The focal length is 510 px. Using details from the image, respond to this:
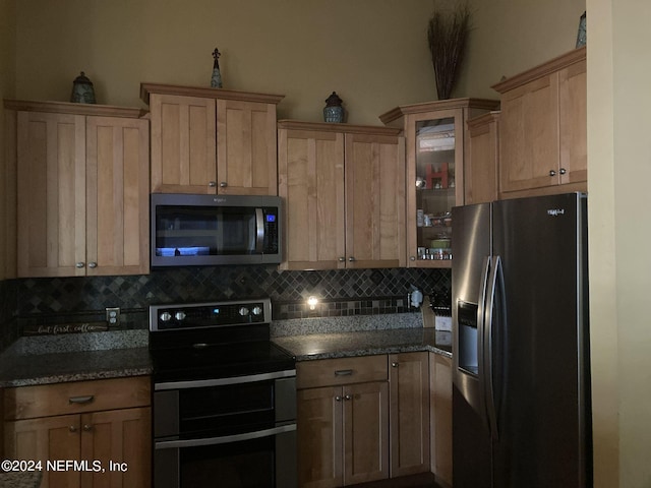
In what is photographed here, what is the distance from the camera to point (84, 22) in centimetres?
314

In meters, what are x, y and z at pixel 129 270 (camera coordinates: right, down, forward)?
(-1.12, 0.15, 2.91)

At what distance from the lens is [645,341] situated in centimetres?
182

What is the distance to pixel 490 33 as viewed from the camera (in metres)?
3.59

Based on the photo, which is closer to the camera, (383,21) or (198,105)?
(198,105)

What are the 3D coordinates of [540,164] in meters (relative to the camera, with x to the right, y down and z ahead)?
(1.12, -0.41, 2.64)

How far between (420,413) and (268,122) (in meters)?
2.04

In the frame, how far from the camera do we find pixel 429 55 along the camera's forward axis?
3986 millimetres

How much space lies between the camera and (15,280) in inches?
115

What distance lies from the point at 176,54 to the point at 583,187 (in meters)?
2.57

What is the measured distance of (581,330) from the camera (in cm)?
196

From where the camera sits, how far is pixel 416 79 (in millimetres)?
3951

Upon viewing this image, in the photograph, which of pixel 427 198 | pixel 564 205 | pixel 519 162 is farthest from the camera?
pixel 427 198

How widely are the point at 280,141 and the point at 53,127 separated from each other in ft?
4.19

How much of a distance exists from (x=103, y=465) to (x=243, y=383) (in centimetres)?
78

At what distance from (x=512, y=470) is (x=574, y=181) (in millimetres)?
1378

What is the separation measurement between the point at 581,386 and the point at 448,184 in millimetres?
1721

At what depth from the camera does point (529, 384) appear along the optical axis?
2.18m

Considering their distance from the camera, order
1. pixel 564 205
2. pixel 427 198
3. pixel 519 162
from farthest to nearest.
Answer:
pixel 427 198, pixel 519 162, pixel 564 205

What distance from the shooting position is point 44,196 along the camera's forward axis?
9.07 feet

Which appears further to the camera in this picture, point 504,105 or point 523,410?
point 504,105

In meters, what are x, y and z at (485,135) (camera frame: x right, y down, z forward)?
(0.98, -0.66, 3.11)

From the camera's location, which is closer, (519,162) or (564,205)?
(564,205)
